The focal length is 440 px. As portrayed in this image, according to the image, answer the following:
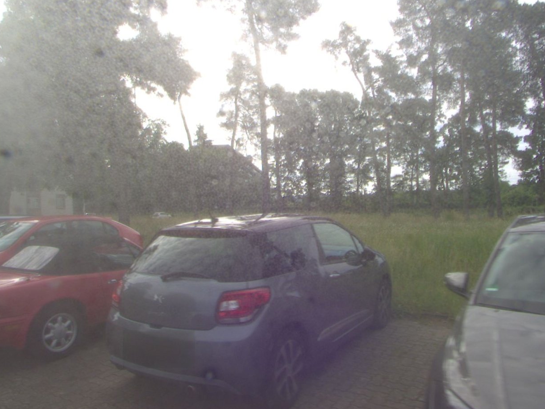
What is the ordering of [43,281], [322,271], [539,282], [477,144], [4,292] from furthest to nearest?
[477,144], [43,281], [4,292], [322,271], [539,282]

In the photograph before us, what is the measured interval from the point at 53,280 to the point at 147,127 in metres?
13.0

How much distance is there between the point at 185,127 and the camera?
147 feet

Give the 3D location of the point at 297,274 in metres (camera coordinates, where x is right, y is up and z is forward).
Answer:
(0.21, -0.56, 3.65)

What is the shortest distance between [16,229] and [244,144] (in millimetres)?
53889

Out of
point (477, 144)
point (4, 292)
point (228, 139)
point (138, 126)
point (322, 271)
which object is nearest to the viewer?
point (322, 271)

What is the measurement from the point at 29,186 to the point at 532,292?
15.0 metres

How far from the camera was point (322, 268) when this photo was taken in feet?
13.1

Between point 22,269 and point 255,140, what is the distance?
185 ft

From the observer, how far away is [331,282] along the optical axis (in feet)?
13.1

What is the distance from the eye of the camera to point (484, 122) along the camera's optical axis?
46729mm

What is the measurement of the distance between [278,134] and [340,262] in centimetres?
5066

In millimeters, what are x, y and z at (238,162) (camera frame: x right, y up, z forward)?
(-4548, 5361, 58931)

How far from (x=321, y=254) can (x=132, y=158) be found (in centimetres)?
1420

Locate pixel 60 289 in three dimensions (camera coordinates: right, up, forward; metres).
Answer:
(-2.25, -0.86, 4.62)

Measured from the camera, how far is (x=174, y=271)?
333cm

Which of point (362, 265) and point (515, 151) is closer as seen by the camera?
point (362, 265)

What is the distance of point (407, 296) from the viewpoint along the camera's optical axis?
6400 millimetres

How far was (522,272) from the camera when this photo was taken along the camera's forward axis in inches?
139

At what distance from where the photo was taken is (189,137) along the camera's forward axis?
4459 cm

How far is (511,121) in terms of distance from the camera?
43.8 meters

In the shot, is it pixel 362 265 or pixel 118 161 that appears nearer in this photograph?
pixel 362 265

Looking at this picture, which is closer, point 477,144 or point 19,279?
point 19,279
